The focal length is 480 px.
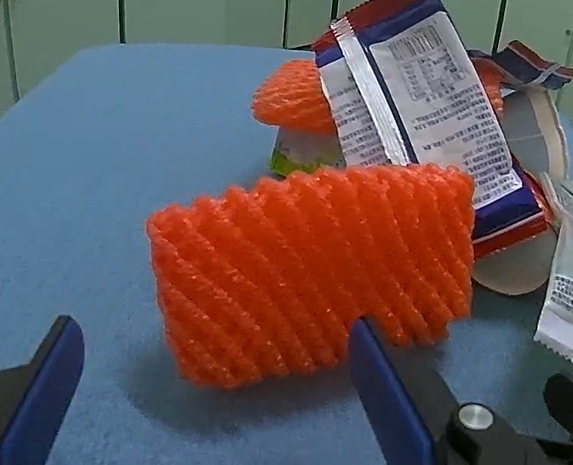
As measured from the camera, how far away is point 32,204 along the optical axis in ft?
0.792

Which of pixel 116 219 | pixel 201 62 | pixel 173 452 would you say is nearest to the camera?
pixel 173 452

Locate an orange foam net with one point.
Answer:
[315, 273]

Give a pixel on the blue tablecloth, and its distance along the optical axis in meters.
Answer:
(29, 227), 0.225 meters

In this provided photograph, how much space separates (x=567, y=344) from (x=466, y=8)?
225.4cm

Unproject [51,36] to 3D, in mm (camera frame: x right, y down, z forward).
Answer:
(-747, -636, 1304)

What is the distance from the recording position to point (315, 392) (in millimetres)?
170

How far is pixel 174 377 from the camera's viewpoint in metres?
0.167

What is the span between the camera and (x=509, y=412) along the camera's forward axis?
167 mm

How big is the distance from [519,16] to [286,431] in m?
2.241

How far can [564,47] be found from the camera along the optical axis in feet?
5.726

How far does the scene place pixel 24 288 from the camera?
0.623ft

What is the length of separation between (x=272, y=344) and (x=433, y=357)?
0.079m

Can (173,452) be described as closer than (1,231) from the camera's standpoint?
Yes

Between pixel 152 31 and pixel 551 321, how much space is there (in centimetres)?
174.7

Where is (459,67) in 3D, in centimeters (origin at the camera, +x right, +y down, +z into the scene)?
(8.2, -7.4, 20.0)

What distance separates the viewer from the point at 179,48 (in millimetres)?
511

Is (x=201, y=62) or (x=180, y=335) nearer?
(x=180, y=335)

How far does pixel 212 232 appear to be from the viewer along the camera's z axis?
0.138 metres
